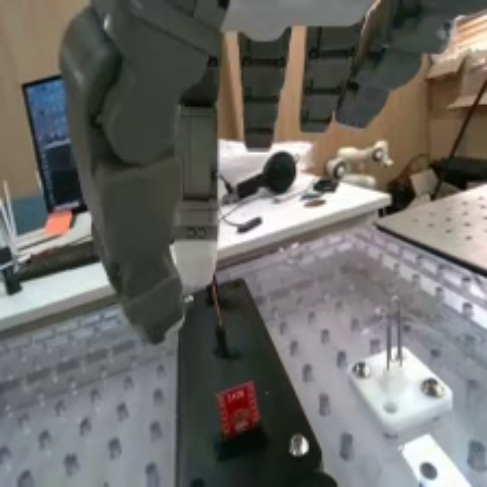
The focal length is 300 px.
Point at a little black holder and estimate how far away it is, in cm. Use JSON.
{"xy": [242, 444], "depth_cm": 14.7}
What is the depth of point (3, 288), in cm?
75.3
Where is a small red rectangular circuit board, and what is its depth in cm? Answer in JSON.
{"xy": [240, 407], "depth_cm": 15.0}
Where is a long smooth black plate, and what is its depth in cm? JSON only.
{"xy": [194, 375], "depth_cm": 20.0}
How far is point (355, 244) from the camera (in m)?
0.35
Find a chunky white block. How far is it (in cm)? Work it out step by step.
Pixel: (401, 390)
Edges: (367, 405), (421, 364)
Apparent size = √((421 - 367)² + (405 - 364)²) = 68 px
Physical size ≈ 3.9 cm
Depth = focal length × physical size / apparent size = 300 × 3.9 / 68 = 17.2 cm
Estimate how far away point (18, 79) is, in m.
2.19
